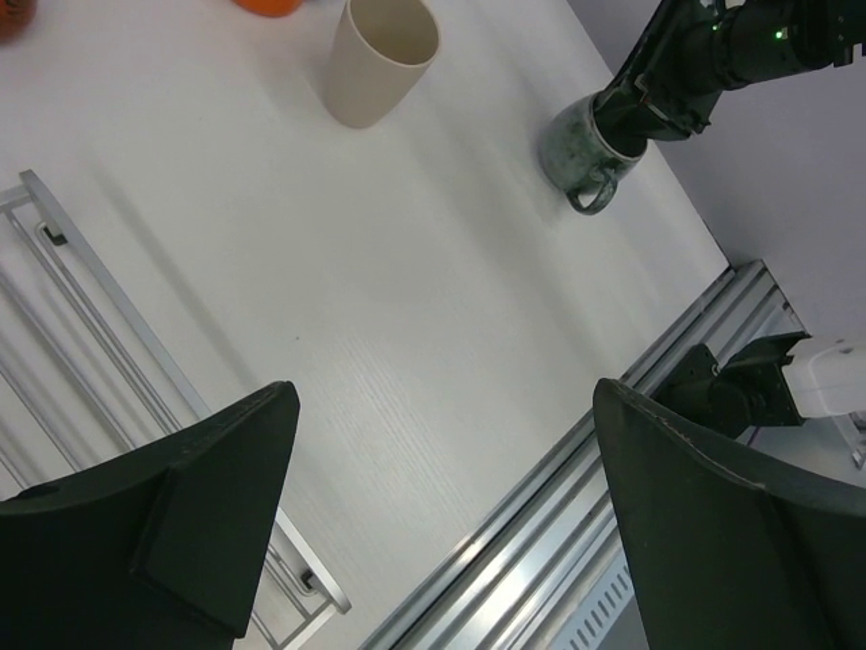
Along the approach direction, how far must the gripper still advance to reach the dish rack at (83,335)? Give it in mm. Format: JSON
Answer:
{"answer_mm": 135}
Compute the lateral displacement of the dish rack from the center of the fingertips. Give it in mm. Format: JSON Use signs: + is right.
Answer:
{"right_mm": -239}
